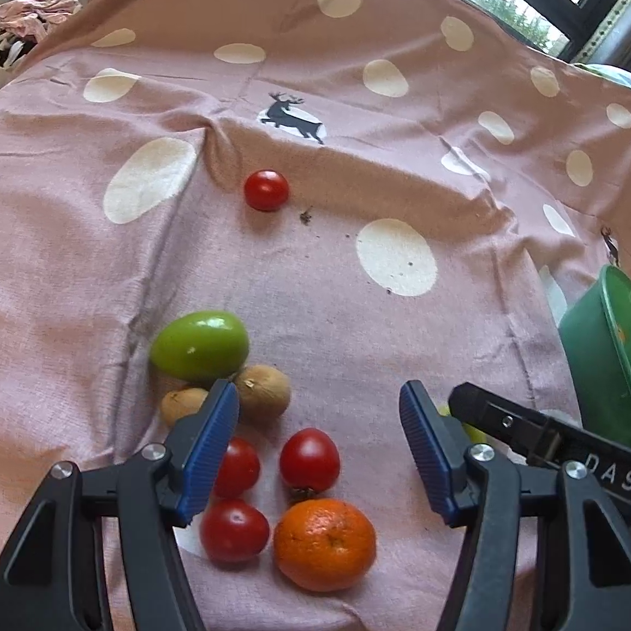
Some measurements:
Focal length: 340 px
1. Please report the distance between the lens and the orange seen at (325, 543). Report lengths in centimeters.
9.9 cm.
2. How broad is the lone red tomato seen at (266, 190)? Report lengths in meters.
Around 0.031 m across.
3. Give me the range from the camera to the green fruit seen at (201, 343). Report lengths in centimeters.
I'd estimate 13.4 cm.
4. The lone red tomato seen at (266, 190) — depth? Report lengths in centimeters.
20.8 cm or so.
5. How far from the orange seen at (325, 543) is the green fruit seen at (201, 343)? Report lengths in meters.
Straight line: 0.095 m.
